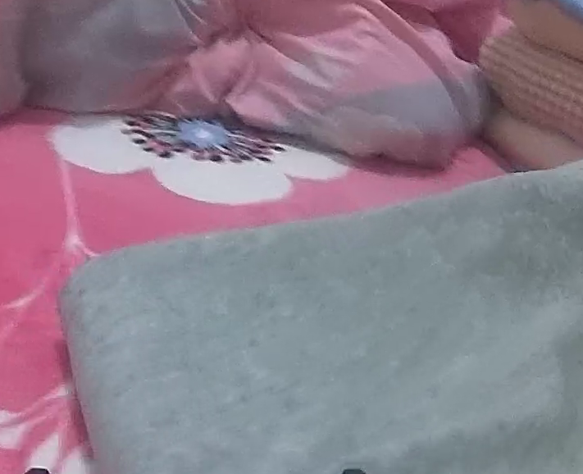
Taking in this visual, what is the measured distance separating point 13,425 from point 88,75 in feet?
1.159

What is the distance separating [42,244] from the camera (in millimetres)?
331

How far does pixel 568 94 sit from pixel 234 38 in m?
0.329

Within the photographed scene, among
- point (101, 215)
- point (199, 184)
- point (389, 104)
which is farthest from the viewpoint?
point (389, 104)

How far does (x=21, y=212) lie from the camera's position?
362 millimetres

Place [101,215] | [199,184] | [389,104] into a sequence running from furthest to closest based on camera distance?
[389,104]
[199,184]
[101,215]

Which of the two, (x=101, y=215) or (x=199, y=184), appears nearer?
(x=101, y=215)

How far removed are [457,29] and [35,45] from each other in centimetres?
48.9

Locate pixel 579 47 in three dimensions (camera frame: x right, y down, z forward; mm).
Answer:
(284, -192, 532)

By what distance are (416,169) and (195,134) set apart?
20.2 cm

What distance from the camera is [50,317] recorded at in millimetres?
275

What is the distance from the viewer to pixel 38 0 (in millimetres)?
437

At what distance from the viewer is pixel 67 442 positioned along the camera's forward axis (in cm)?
21.1

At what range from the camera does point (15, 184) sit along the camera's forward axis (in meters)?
0.391

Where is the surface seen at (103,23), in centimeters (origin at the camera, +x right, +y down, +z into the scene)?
(-14.7, -18.1, 46.9)

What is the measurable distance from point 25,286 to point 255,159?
0.806 ft

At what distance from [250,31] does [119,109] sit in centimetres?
14.1

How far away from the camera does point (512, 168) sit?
656mm

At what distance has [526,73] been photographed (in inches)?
23.98

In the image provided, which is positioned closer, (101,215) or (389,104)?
(101,215)

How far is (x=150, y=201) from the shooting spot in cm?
40.3

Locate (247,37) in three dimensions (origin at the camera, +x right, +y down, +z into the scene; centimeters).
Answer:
(-3.6, -18.6, 54.8)
